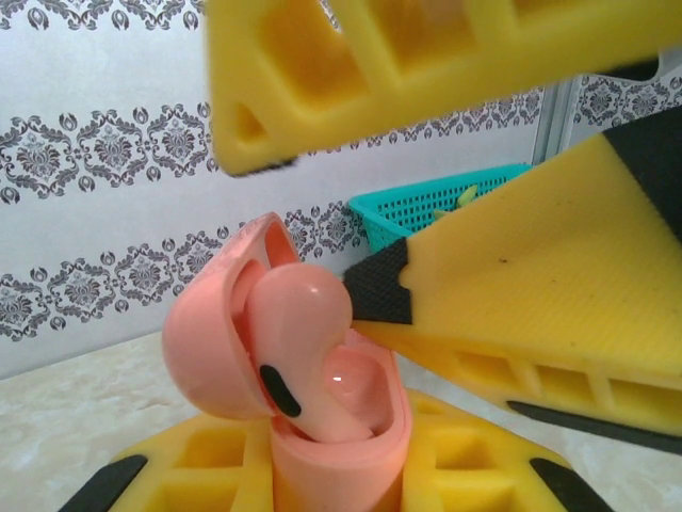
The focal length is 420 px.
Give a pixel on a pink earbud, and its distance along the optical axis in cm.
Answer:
[304,320], 5.3 cm

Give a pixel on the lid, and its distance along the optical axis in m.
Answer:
[208,341], 0.051 m

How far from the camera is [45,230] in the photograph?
38.5 cm

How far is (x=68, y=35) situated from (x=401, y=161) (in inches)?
15.22

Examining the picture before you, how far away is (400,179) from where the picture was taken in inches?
22.72

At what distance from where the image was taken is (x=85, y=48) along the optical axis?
0.352 m

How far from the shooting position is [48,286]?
1.320ft

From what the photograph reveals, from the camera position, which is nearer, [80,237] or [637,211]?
[637,211]

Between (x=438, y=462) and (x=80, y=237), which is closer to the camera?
(x=438, y=462)

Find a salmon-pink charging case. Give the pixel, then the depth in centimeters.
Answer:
(341, 448), 5.7 centimeters

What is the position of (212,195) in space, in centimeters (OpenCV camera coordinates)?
(-13.1, -6.9, 45.4)

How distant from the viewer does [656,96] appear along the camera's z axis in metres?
0.556

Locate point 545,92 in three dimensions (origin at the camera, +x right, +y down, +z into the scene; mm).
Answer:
(333, -264, 656)

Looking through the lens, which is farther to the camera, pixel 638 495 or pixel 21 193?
pixel 21 193

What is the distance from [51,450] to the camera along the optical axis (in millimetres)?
332

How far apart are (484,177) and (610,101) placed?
0.206 meters

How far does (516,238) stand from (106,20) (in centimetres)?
41.0

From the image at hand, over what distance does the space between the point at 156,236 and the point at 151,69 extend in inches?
6.34

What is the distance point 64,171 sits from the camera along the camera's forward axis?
1.233 feet

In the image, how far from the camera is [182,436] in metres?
0.069
